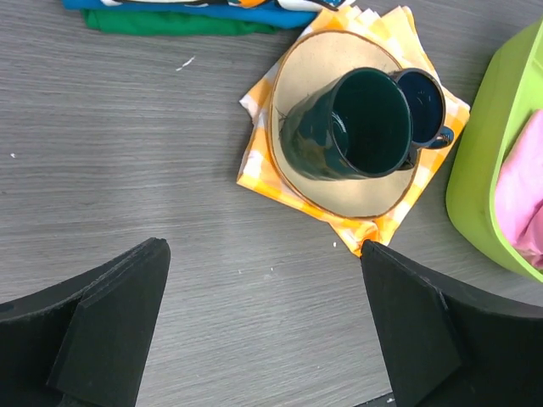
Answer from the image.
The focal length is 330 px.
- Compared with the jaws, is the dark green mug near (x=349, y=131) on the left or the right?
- right
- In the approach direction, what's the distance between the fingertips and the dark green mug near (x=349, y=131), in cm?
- roughly 20 cm
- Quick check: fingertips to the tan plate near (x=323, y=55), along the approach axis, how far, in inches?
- roughly 10 in
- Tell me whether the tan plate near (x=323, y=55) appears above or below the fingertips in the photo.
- above
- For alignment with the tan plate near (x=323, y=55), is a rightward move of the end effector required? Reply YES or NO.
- YES
